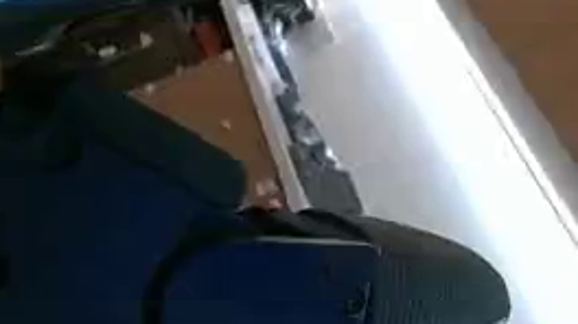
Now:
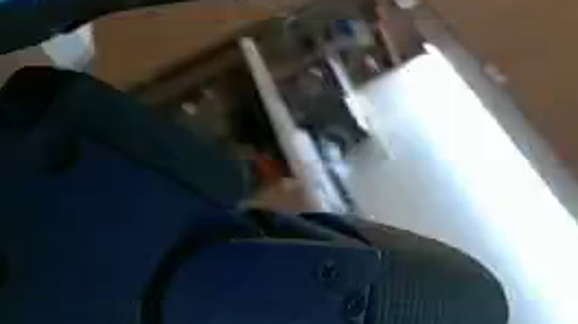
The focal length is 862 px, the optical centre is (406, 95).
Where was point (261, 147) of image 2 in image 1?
[204, 19]
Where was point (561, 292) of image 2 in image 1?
[491, 185]
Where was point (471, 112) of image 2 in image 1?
[420, 2]
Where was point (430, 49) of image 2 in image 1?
out of view
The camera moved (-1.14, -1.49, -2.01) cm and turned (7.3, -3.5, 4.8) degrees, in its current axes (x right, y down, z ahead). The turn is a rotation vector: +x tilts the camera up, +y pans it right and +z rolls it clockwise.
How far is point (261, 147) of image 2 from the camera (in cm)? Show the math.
Match in image 1: (204, 19)
Lens distortion: small
Corrected for the turn = (204, 19) rotated by (-7.3, 3.5, -4.8) degrees = (258, 144)
Disparity in x = 258 - 261 = -3 px, too small to triangulate
Depth ~ 298.5 cm
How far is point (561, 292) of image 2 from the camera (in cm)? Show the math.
Match in image 1: (491, 185)
Lens distortion: small
Corrected for the turn = (491, 185) rotated by (-7.3, 3.5, -4.8) degrees = (559, 289)
Disparity in y = 289 - 292 = -3 px, too small to triangulate
Depth ~ 248.5 cm
